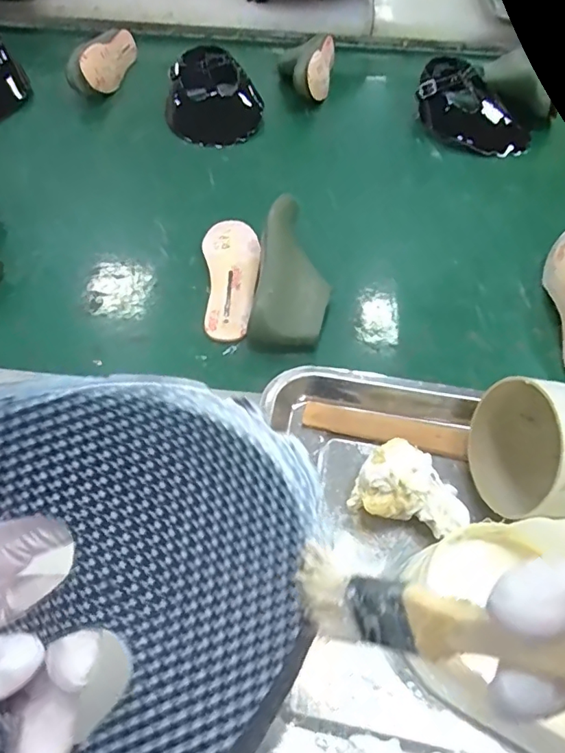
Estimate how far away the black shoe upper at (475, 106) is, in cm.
73.7
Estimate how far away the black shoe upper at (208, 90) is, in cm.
75.1
